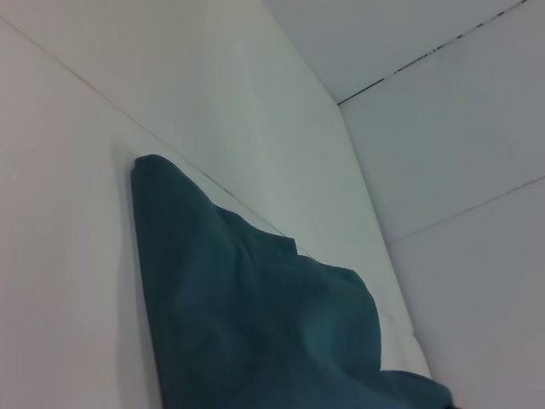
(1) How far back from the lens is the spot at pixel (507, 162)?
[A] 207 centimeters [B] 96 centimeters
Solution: B
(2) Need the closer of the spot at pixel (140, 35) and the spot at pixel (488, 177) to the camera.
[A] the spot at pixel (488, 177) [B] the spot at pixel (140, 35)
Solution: B
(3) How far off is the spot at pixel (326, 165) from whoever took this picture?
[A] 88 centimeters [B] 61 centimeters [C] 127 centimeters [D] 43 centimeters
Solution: A
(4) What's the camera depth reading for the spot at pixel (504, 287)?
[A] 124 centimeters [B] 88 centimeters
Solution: B
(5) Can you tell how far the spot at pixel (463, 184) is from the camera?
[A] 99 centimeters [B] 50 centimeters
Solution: A
